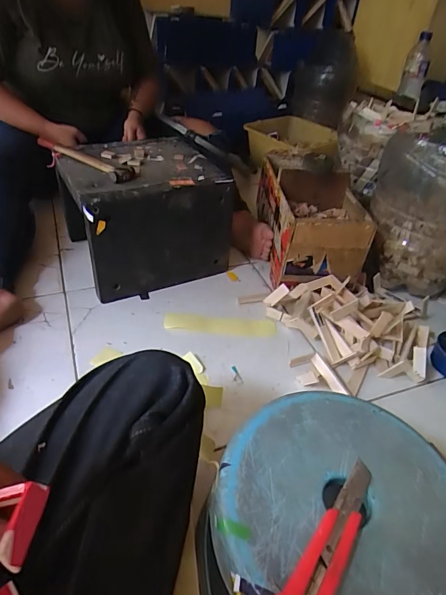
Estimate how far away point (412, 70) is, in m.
1.095
